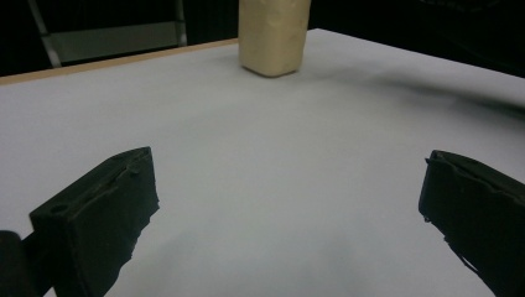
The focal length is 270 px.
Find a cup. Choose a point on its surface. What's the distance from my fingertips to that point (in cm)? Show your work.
Where the fingertips would meet: pixel (285, 166), depth: about 11.4 cm
Cup: pixel (275, 36), depth: about 36.8 cm
Ahead = object depth - fingertip depth = 36.8 - 11.4 = 25.4 cm
Right of the fingertips: about 0.8 cm
Down from the fingertips: about -16.2 cm
Total distance = sqrt(ahead^2 + right^2 + down^2) = sqrt(25.4^2 + 0.8^2 + (-16.2)^2) = 30.1 cm
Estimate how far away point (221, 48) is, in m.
0.520
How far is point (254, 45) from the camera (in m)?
0.387
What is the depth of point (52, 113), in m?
0.286
